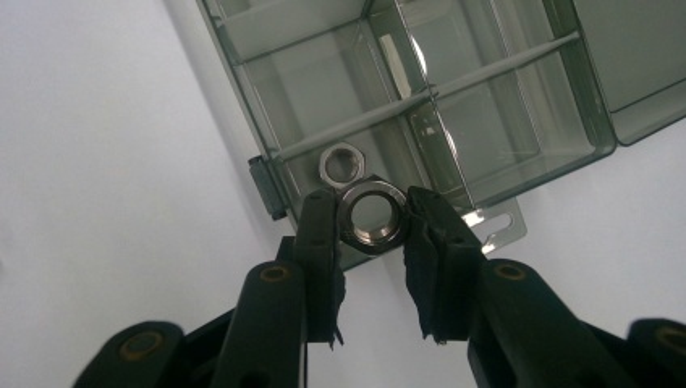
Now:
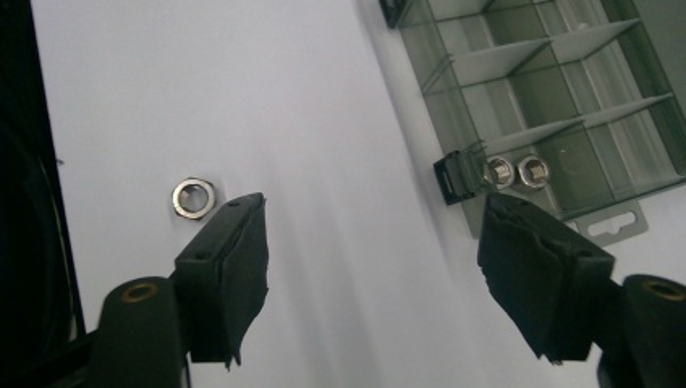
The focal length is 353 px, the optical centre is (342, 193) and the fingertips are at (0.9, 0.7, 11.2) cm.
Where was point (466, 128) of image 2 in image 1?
[260, 124]
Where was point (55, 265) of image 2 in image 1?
out of view
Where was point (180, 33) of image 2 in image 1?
out of view
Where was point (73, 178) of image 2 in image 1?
out of view
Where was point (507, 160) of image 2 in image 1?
[355, 148]
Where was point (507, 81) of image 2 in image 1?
[365, 25]
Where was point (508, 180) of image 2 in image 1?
[356, 175]
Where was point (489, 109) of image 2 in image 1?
[339, 70]
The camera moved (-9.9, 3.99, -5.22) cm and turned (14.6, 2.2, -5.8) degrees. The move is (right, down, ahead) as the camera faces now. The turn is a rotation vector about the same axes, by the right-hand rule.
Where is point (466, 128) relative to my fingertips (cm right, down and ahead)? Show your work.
Match in image 1: (260, 124)
Lens distortion: small
Without the rotation = (260, 124) rotated by (-14.6, -2.2, 5.8) degrees = (250, 206)
Shift in x = 250 - 466 = -216 px
Pixels from centre = 250 - 342 = -92 px
Depth = (focal length * move right - pixels from centre * move ahead) / shift = (353 * (-9.9) - (-92) * (-5.22)) / (-216) = (-3494.7 - 480.24) / (-216) = -3974.94 / (-216) = 18.4 cm
Right of the camera = (x - centre x) * depth / focal length = (466 - 342) * 18.4 / 353 = 6.5 cm
Down from the camera = (y - centre y) * depth / focal length = (128 - 193) * 18.4 / 353 = -3.4 cm
Offset = (right, down, depth) - fingertips = (6.5, -3.4, 18.4) - (0.9, 0.7, 11.2) = (5.6, -4.1, 7.2) cm
Would the fingertips close on that exact spot? no
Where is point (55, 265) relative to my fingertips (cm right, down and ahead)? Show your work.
Match in image 1: out of view, so can't triangulate
Depth by eye ~ 18.3 cm
Right of the camera = (x - centre x) * depth / focal length = (55 - 342) * 18.3 / 353 = -14.9 cm
Down from the camera = (y - centre y) * depth / focal length = (265 - 193) * 18.3 / 353 = 3.7 cm
Offset = (right, down, depth) - fingertips = (-14.9, 3.7, 18.3) - (0.9, 0.7, 11.2) = (-15.8, 3.0, 7.1) cm
Would the fingertips close on that exact spot? no
